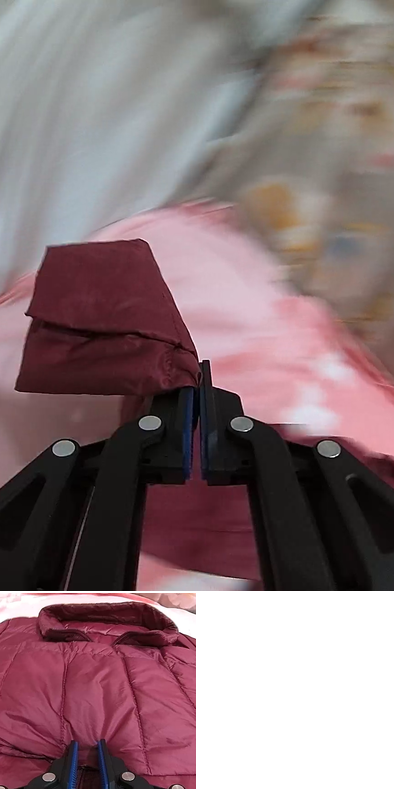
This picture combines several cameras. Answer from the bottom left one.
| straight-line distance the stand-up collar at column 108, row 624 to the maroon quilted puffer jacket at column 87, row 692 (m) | 0.188 |
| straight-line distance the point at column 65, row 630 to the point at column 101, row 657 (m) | 0.083 |
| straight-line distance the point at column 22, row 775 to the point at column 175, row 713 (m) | 0.127 |
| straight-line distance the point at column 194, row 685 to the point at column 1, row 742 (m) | 0.192 |
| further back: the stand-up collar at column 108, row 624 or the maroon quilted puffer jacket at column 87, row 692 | stand-up collar |
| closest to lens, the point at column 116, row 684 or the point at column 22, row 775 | point at column 22, row 775 |
